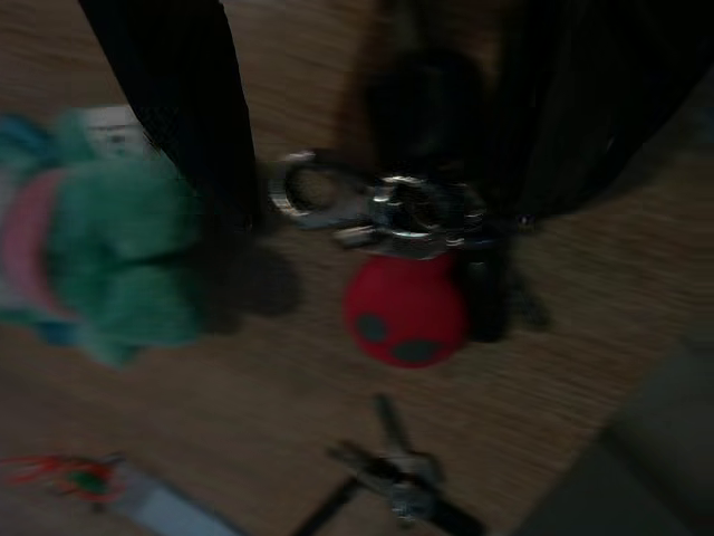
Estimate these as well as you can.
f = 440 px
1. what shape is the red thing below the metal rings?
Roundish, like a ball
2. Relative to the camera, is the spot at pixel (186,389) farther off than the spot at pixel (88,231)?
Yep
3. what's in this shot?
A dim, blurry view of a wooden surface with keys, metal rings and clips, a red fob with dark spots, a green plush toy, and dark gripper fingers coming in from the top.
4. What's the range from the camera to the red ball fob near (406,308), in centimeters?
12.5 centimeters
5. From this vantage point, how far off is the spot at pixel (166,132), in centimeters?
7.3 centimeters
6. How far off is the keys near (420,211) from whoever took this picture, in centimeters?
11.2 centimeters
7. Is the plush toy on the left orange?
No, the plush is mostly teal green, with a pink band.
